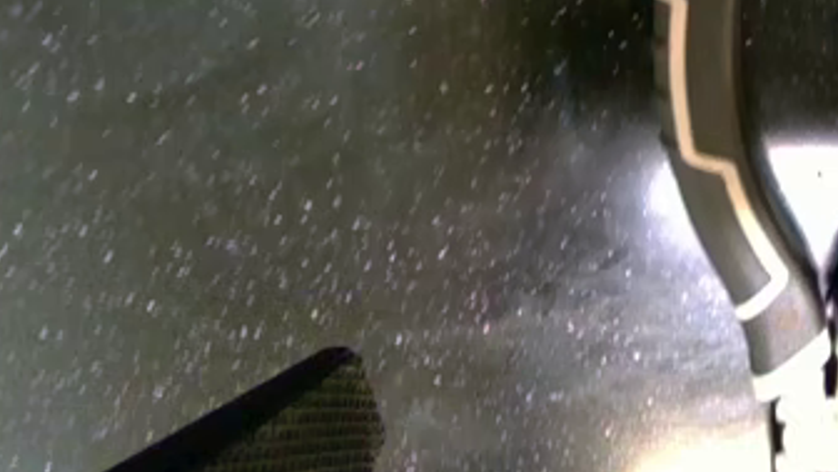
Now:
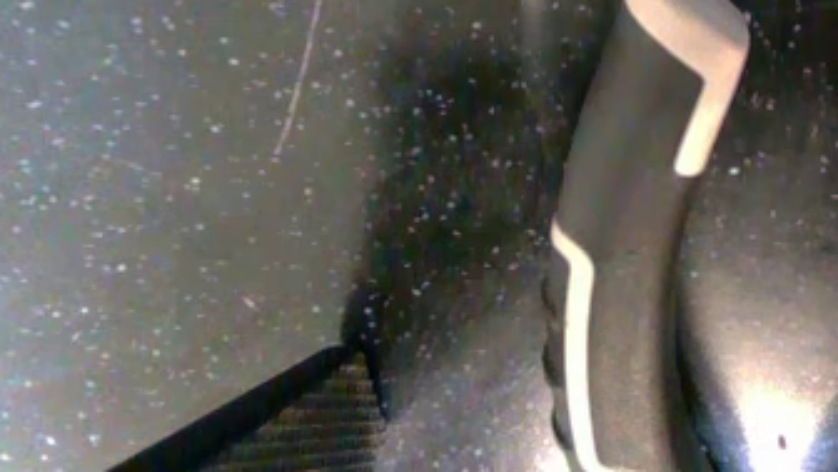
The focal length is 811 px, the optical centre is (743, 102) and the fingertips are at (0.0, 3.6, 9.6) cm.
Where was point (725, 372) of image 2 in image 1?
[775, 120]
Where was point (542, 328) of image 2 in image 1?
[648, 79]
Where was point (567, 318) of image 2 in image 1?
[670, 44]
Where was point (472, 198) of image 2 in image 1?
out of view
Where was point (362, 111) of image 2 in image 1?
out of view
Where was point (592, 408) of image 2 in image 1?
[689, 110]
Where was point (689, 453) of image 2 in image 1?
[756, 162]
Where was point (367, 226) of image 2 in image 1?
[523, 21]
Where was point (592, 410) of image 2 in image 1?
[689, 112]
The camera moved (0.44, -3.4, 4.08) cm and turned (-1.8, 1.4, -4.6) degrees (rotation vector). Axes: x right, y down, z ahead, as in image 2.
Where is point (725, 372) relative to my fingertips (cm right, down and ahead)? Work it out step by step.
Match in image 1: (775, 120)
Lens distortion: small
Corrected for the turn = (775, 120) rotated by (1.8, -1.4, 4.6) degrees = (755, 96)
Disparity in y = 96 - 372 = -276 px
Pixels from centre = 96 - 102 = -6 px
Depth = (focal length * move down - pixels from centre * move ahead) / disparity = (811 * (-3.4) - (-6) * 4.08) / (-276) = (-2757.4 - (-24.48)) / (-276) = -2732.92 / (-276) = 9.9 cm
Right of the camera = (x - centre x) * depth / focal length = (725 - 743) * 9.9 / 811 = -0.2 cm
Down from the camera = (y - centre y) * depth / focal length = (372 - 102) * 9.9 / 811 = 3.3 cm
Offset = (right, down, depth) - fingertips = (-0.2, 3.3, 9.9) - (0.0, 3.6, 9.6) = (-0.2, -0.3, 0.3) cm
Between the fingers? yes
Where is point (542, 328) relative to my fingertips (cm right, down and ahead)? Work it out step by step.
Match in image 1: (648, 79)
Lens distortion: small
Corrected for the turn = (648, 79) rotated by (1.8, -1.4, 4.6) degrees = (631, 45)
Disparity in y = 45 - 328 = -283 px
Pixels from centre = 45 - 102 = -57 px
Depth = (focal length * move down - pixels from centre * move ahead) / disparity = (811 * (-3.4) - (-57) * 4.08) / (-283) = (-2757.4 - (-232.56)) / (-283) = -2524.84 / (-283) = 8.9 cm
Right of the camera = (x - centre x) * depth / focal length = (542 - 743) * 8.9 / 811 = -2.2 cm
Down from the camera = (y - centre y) * depth / focal length = (328 - 102) * 8.9 / 811 = 2.5 cm
Offset = (right, down, depth) - fingertips = (-2.2, 2.5, 8.9) - (0.0, 3.6, 9.6) = (-2.2, -1.1, -0.7) cm
Between the fingers? maybe
